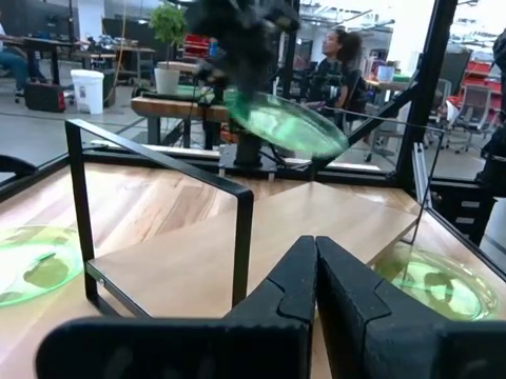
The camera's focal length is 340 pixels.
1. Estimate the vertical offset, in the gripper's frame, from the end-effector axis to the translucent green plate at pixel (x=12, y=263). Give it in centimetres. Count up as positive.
-15.3
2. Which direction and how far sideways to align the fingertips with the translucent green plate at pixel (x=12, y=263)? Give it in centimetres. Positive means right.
-32.4
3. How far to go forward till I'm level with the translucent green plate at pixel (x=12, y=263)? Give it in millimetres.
236
